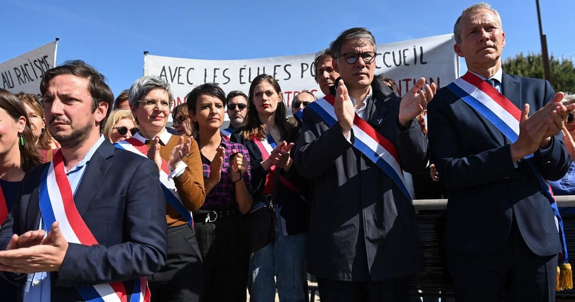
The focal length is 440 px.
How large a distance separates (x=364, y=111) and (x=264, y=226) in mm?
1129

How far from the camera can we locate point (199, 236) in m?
3.16

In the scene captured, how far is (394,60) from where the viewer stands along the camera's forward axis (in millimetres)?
6469

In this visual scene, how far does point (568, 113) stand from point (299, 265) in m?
2.14

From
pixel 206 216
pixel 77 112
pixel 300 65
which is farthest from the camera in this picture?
pixel 300 65

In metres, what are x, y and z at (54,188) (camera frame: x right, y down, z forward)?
(-1.01, 0.16, 1.93)

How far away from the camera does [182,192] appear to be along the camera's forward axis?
109 inches

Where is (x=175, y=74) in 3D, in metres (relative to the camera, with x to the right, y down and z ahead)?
(-1.89, -1.29, 7.45)

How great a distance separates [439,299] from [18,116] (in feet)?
13.7

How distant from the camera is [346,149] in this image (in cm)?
260

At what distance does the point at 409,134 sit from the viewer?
255cm

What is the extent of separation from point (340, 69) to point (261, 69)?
4.32 m

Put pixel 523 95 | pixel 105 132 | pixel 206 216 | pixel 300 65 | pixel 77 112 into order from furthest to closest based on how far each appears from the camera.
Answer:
pixel 300 65
pixel 105 132
pixel 206 216
pixel 523 95
pixel 77 112

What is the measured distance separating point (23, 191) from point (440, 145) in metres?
2.18

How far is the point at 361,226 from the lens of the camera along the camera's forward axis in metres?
2.59

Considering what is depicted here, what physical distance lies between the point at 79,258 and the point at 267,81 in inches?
109

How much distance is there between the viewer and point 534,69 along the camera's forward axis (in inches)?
1214

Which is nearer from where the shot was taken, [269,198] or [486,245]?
[486,245]

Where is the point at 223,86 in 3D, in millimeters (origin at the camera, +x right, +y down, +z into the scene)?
(-1045, -1061, 7246)

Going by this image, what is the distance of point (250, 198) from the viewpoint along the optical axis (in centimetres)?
334

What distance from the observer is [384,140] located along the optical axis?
2756mm

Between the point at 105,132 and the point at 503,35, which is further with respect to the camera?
the point at 105,132
